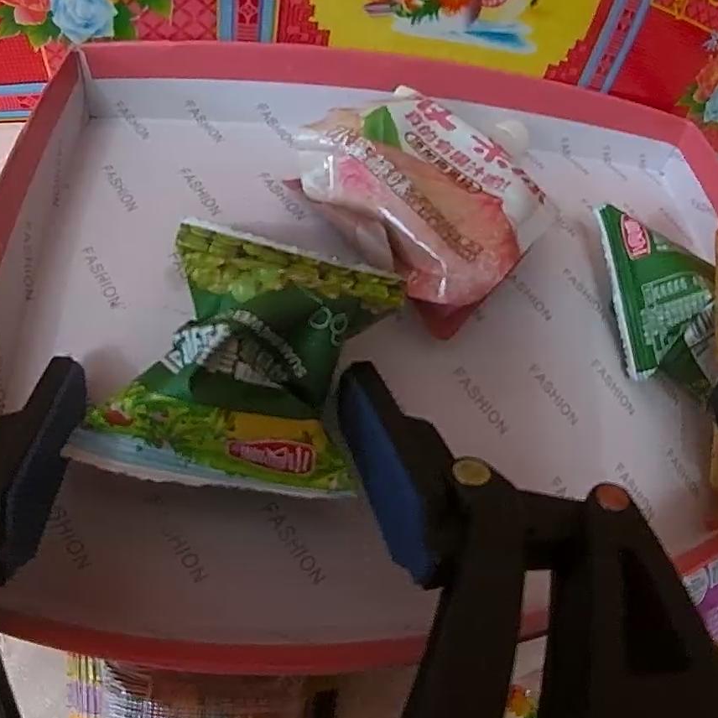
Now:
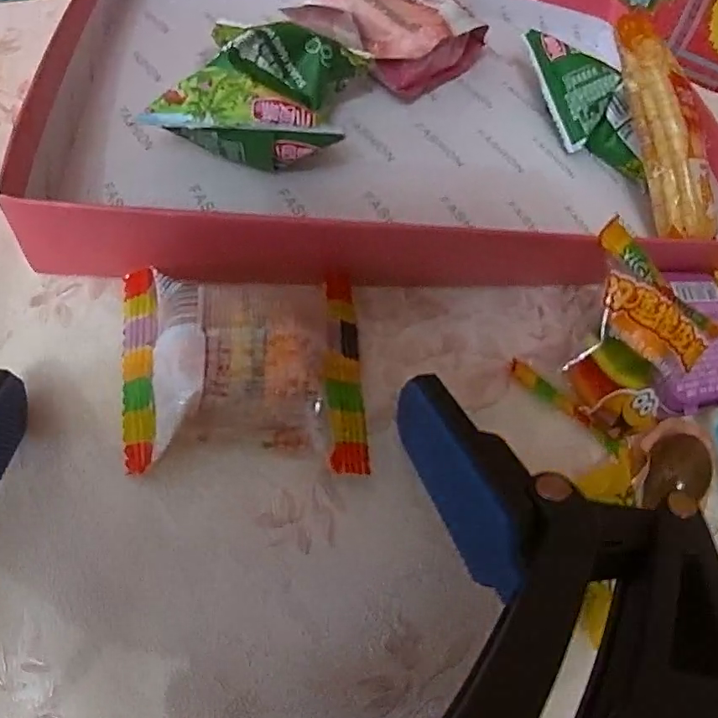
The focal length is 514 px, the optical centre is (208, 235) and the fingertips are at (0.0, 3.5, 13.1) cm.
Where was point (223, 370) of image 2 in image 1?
out of view
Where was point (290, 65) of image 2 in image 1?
[286, 348]
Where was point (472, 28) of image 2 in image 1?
[543, 231]
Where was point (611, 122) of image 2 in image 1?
[688, 341]
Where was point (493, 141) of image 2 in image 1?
[547, 380]
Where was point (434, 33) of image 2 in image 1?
[498, 260]
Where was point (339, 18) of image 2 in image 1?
[366, 223]
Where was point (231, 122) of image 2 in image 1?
[199, 456]
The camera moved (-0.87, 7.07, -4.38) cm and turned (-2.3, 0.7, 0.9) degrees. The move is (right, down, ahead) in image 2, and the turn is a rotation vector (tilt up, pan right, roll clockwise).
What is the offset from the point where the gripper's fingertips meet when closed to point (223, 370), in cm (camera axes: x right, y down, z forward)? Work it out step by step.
Match in image 1: out of view, so can't triangulate
Depth: about 10.1 cm
Right of the camera = (x - centre x) * depth / focal length = (223 - 208) * 10.1 / 514 = 0.3 cm
Down from the camera = (y - centre y) * depth / focal length = (370 - 235) * 10.1 / 514 = 2.7 cm
From the fingertips = (right, down, depth) - fingertips = (0.3, 2.7, 10.1) - (0.0, 3.5, 13.1) = (0.3, -0.8, -3.0) cm
Between the fingers? maybe
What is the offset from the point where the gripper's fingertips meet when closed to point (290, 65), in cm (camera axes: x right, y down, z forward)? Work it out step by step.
Match in image 1: (286, 348)
Lens distortion: small
Without the rotation = (286, 348) rotated by (2.3, -0.7, -0.9) degrees = (281, 325)
Shift in y = 325 - 65 = 260 px
Pixels from centre = 325 - 235 = 90 px
Depth = (focal length * move down - pixels from centre * move ahead) / shift = (514 * 7.07 - 90 * (-4.38)) / 260 = (3633.98 - (-394.2)) / 260 = 4028.18 / 260 = 15.5 cm
Right of the camera: about 2.6 cm
Down from the camera: about -5.4 cm
From the fingertips = (right, down, depth) - fingertips = (2.6, -5.4, 15.5) - (0.0, 3.5, 13.1) = (2.6, -8.9, 2.4) cm
Between the fingers? no
